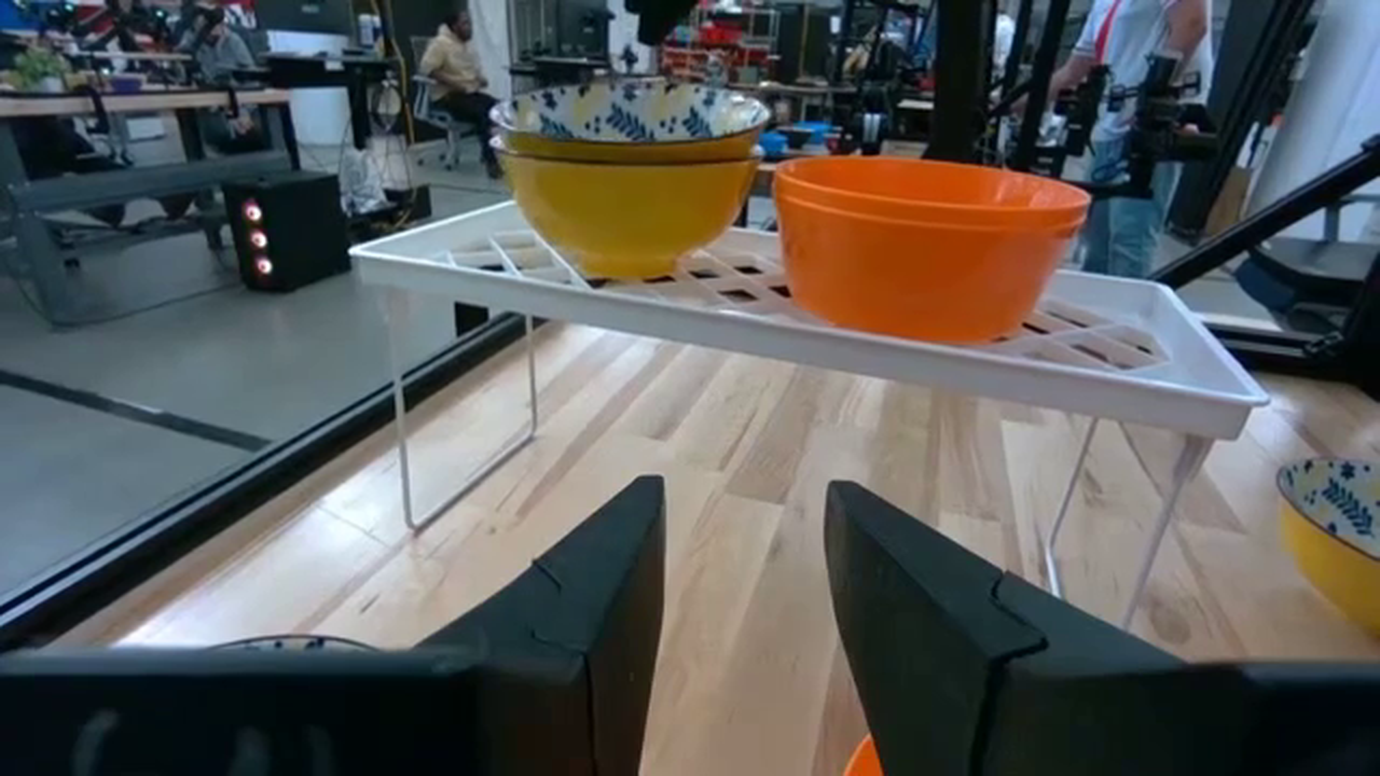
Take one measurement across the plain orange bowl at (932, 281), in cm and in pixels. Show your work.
Physical span ≈ 9.8 cm
Opposite edges: (783, 258), (1045, 286)
Span in pixels = √((1045 − 783)² + (286 − 258)²) = 263 px
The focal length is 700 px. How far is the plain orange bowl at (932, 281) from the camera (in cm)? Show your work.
Depth = focal length × physical span / span in pixels = 700 × 9.8 / 263 = 26.1 cm
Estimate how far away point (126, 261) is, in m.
3.51
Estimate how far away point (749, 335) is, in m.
0.26
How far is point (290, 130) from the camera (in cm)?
341.6
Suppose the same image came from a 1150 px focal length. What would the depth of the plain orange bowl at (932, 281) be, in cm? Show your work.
Depth = focal length × physical span / span in pixels = 1150 × 9.8 / 263 = 42.9 cm
